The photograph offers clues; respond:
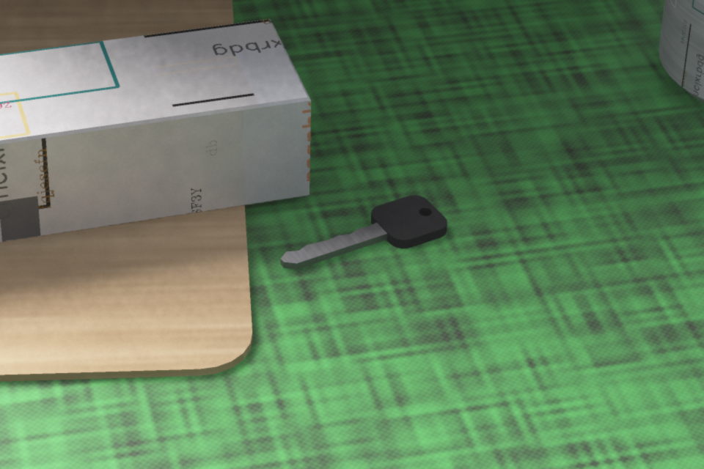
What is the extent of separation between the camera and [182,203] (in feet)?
2.125

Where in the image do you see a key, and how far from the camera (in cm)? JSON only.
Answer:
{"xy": [387, 224], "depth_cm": 64.9}

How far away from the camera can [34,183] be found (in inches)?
24.74

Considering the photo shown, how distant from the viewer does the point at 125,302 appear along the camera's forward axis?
2.025ft

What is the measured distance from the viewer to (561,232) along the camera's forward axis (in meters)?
0.653

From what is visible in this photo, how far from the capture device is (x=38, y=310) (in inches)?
24.15

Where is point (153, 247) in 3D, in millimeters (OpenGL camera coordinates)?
(-58, -4, -638)

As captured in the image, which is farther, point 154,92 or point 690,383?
point 154,92

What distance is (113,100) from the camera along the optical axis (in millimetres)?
635

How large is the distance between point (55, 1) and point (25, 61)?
0.101m

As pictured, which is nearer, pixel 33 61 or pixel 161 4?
pixel 33 61

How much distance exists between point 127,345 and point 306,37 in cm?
17.3

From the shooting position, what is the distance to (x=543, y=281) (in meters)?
0.634

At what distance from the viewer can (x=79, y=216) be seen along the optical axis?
0.640m

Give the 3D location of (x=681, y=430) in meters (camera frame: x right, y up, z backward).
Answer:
(0.088, -0.052, -0.584)

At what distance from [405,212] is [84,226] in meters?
0.095

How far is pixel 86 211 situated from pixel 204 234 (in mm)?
35

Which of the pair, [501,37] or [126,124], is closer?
[126,124]
